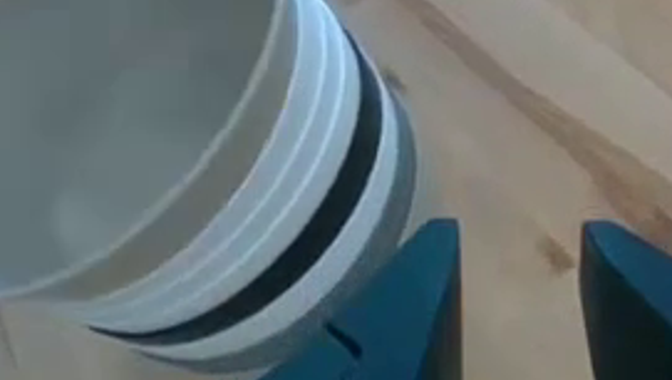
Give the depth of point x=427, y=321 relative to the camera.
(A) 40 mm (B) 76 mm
B
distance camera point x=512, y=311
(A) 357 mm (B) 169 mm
A
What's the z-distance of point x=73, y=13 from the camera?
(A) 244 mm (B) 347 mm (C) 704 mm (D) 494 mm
B
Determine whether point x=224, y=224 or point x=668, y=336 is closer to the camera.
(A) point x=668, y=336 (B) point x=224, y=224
A
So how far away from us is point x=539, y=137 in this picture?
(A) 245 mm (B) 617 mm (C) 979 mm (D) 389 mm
D
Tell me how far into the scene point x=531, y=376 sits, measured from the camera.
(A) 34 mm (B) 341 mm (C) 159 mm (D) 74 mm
B
